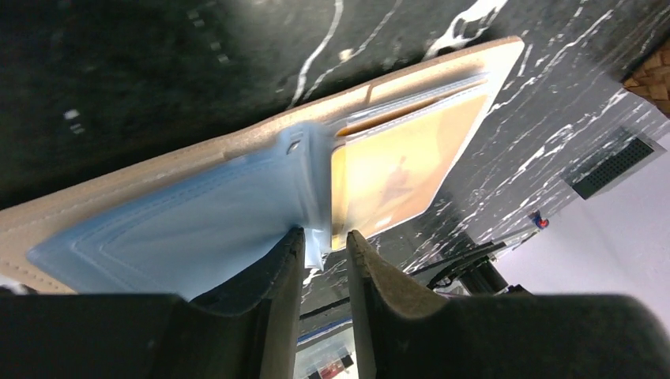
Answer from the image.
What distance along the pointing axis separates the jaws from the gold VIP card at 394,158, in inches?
Roughly 0.4 inches.
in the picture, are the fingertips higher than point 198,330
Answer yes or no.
Yes.
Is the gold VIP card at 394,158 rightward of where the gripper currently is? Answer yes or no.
Yes.
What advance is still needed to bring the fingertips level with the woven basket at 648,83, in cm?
Roughly 10.1 centimetres.
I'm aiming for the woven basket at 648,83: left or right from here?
Right.
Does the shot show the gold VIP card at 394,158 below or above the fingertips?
Above.
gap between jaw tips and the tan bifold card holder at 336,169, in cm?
Roughly 4.4 centimetres.
